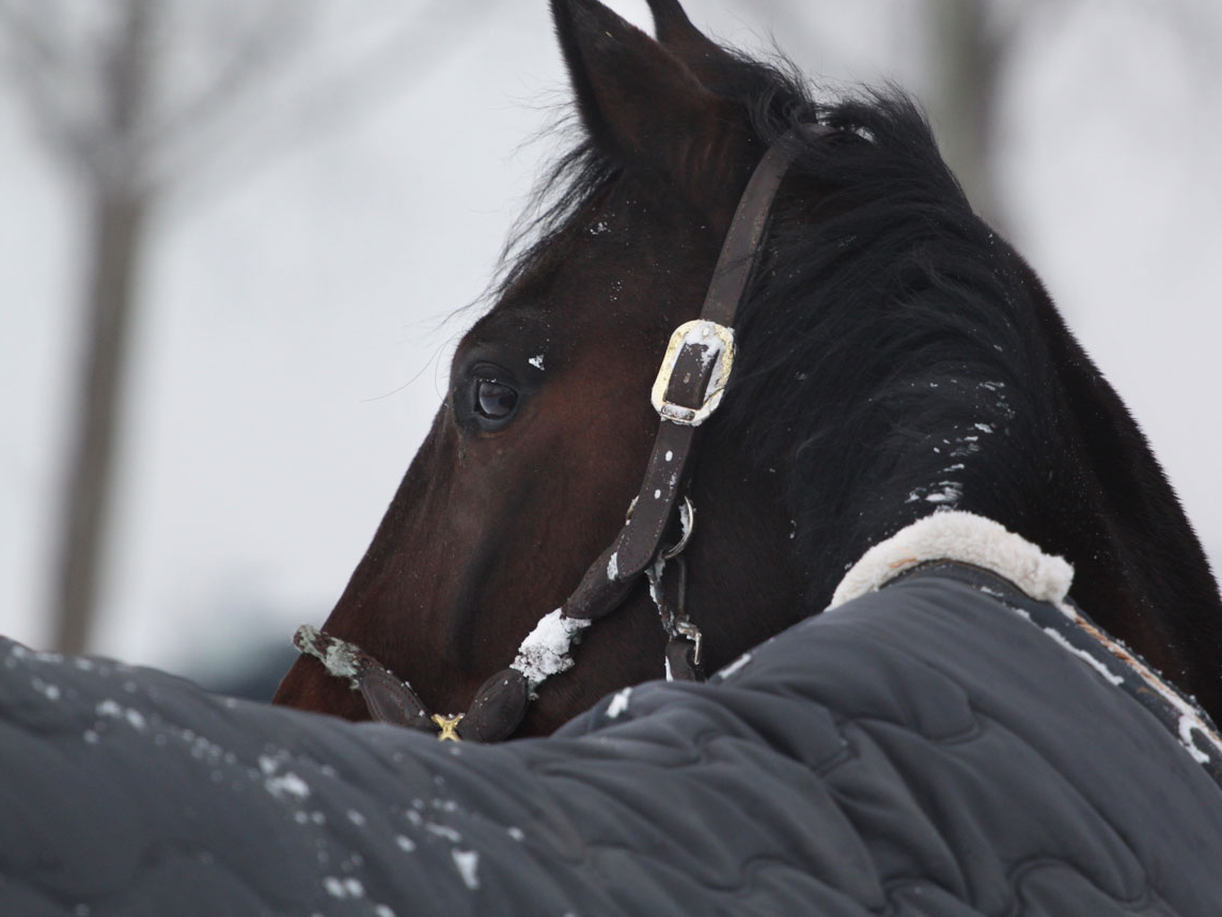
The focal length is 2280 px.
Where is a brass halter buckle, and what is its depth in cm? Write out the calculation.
Pixel: (718, 370)
Edges: (672, 422), (715, 323)
Span in the image = √((715 - 672)² + (422 - 323)²) = 108 px
Actual span ≈ 7.9 cm
Depth = focal length × actual span / span in the image = 2280 × 7.9 / 108 = 166.8 cm
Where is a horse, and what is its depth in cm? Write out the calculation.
Pixel: (795, 426)
Edges: (426, 435), (1115, 394)
Span in the image = √((1115 - 426)² + (435 - 394)²) = 690 px
Actual span ≈ 51.9 cm
Depth = focal length × actual span / span in the image = 2280 × 51.9 / 690 = 171.5 cm
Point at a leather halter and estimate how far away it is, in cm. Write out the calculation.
Pixel: (644, 519)
Edges: (452, 736), (827, 130)
Span in the image = √((827 - 452)² + (736 - 130)²) = 713 px
Actual span ≈ 52.3 cm
Depth = focal length × actual span / span in the image = 2280 × 52.3 / 713 = 167.2 cm
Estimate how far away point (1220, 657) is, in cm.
170.0
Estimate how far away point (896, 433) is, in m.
1.562
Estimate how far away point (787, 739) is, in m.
1.257
